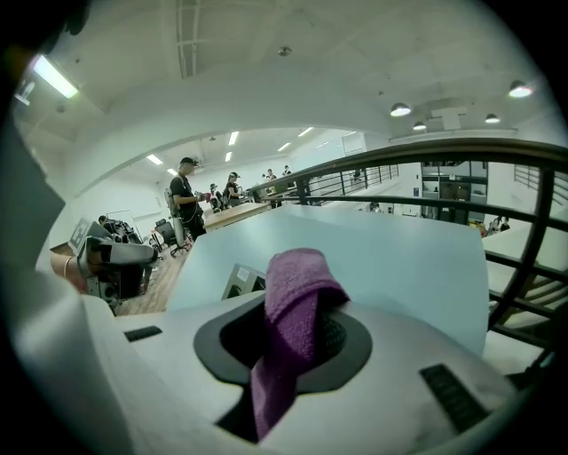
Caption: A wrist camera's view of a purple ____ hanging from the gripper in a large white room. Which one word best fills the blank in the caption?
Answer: Cloth
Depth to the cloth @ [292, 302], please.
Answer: 7.3 cm
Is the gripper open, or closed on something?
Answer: Closed on a cloth
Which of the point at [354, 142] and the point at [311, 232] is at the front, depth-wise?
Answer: The point at [311, 232]
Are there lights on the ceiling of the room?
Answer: Yes, there are several lights on the ceiling.
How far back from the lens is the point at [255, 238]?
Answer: 61.0 cm
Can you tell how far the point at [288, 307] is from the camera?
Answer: 7.3 cm
